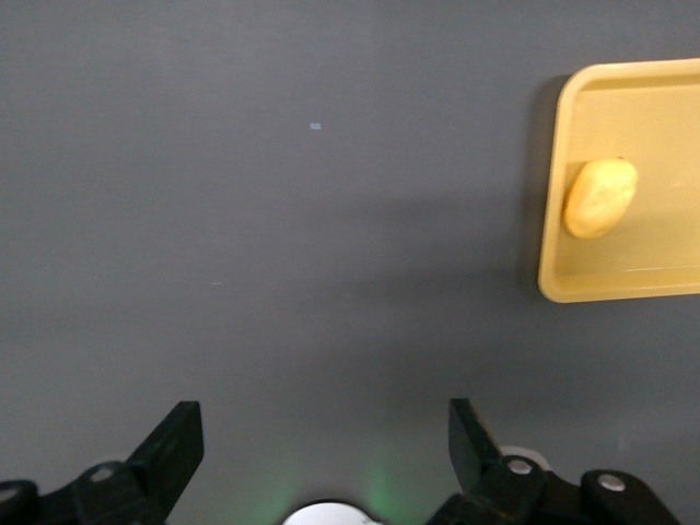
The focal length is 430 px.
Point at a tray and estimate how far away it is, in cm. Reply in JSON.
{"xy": [656, 120], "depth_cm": 46.6}
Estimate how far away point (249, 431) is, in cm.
60.0
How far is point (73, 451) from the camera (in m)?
0.60
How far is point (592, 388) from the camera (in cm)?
59.9
